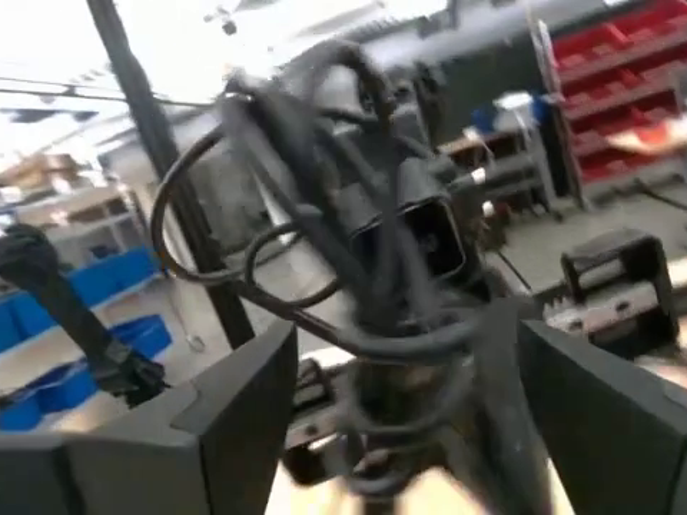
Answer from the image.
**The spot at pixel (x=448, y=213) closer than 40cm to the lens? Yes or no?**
Yes.

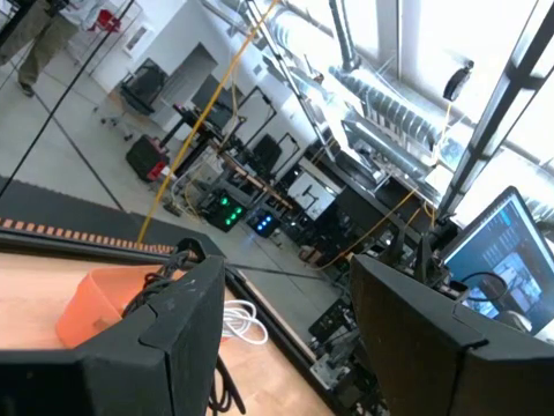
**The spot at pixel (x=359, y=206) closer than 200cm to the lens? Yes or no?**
No.

